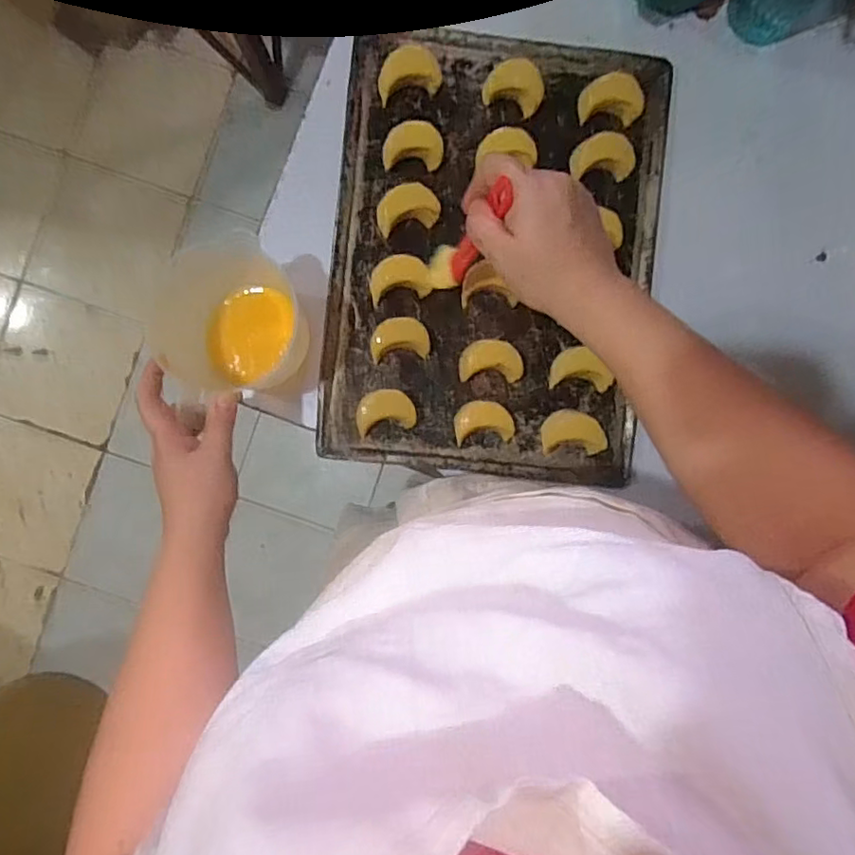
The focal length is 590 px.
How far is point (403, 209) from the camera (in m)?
0.597
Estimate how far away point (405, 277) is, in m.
0.594
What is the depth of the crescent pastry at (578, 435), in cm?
61.5
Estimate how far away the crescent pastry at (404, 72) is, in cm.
60.7
